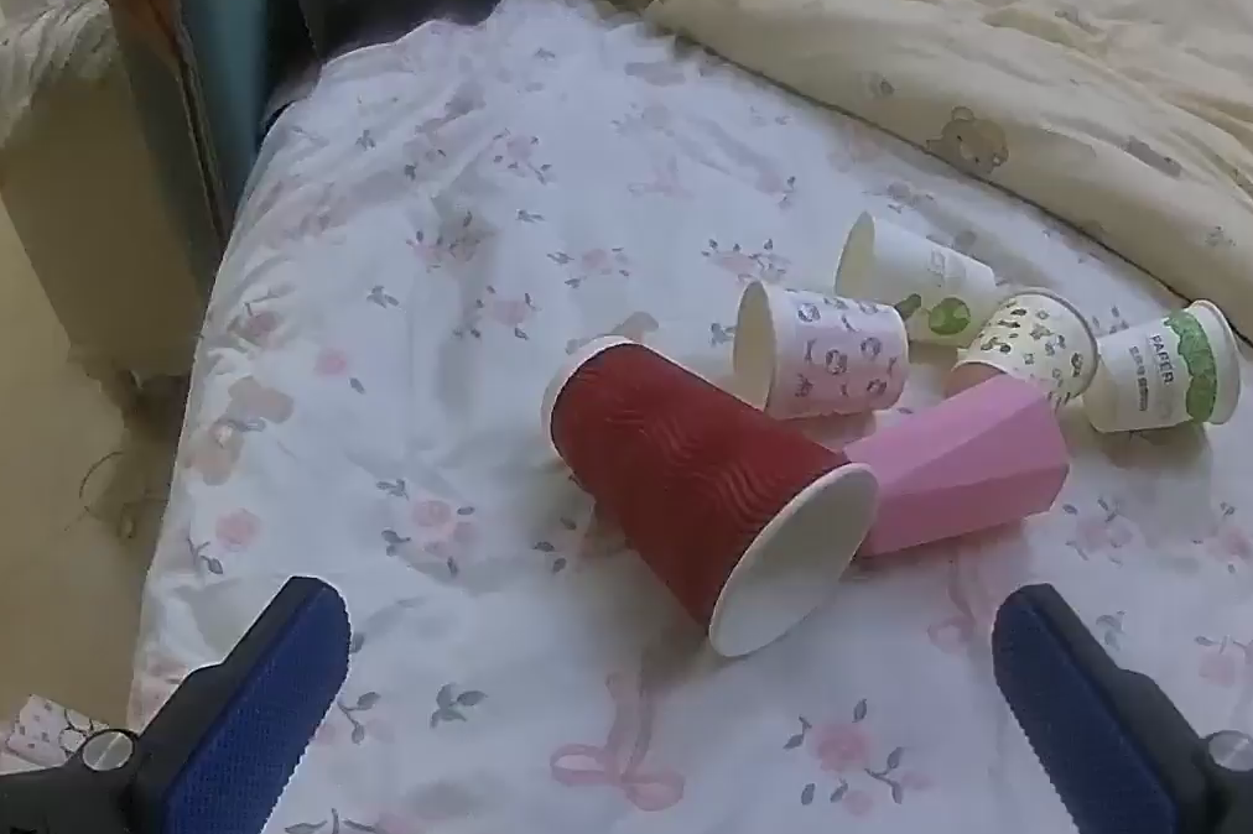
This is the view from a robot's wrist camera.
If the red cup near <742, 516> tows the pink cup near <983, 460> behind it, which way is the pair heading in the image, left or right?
left
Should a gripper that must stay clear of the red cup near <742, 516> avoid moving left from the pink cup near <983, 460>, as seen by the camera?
yes
